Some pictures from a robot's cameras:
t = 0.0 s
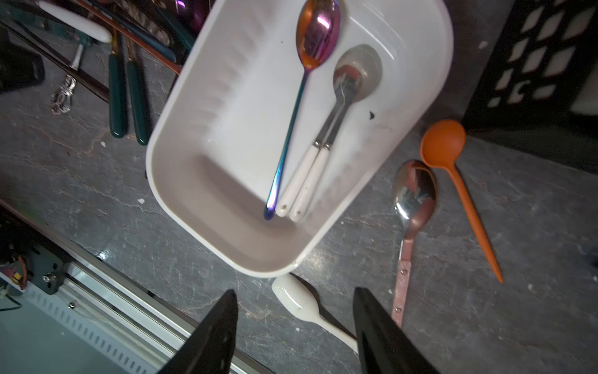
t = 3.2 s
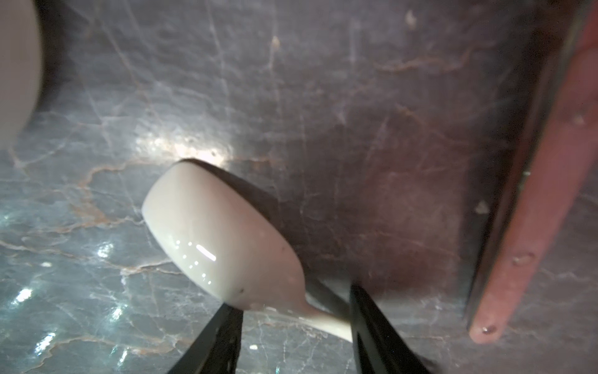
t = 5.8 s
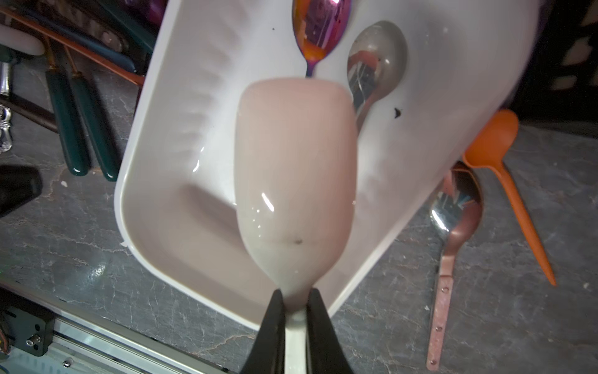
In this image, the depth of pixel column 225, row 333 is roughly 25.0 cm.
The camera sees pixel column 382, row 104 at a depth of 16.2 cm.
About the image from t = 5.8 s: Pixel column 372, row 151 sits 17.4 cm from the camera.
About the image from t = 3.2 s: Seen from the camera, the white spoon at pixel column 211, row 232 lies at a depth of 6.6 cm.
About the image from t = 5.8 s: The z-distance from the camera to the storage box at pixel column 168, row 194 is 16.7 cm.
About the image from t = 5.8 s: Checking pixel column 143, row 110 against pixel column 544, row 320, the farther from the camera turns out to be pixel column 544, row 320.
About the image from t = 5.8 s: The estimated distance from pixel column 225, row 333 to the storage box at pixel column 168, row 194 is 18.0 cm.
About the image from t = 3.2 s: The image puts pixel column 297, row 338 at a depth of 11.3 cm.
